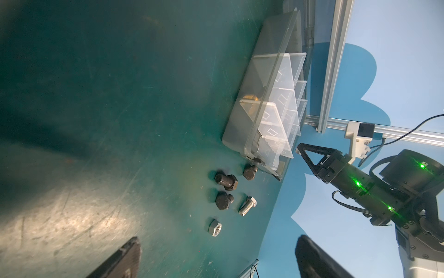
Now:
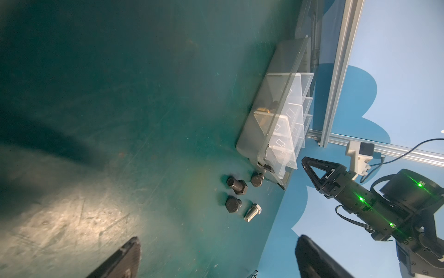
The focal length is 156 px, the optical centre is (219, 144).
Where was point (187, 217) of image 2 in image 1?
[170, 219]
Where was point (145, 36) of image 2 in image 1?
[76, 10]
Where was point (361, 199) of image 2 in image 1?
[358, 183]
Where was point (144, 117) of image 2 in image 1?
[94, 114]
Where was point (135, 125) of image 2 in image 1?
[82, 125]
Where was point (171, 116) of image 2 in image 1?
[132, 111]
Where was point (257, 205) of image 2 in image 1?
[252, 198]
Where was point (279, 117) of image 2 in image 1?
[267, 104]
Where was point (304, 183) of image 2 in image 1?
[302, 170]
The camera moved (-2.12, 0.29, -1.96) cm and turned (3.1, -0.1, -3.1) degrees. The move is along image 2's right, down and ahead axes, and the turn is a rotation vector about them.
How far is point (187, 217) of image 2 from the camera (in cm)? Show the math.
In image 1: (170, 219)
Lens distortion: small, but non-square pixels can throw off triangulation
Depth by eye ≈ 20.0 cm
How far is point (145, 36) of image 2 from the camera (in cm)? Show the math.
In image 1: (76, 10)
Lens distortion: small, but non-square pixels can throw off triangulation
Depth by eye ≈ 10.5 cm
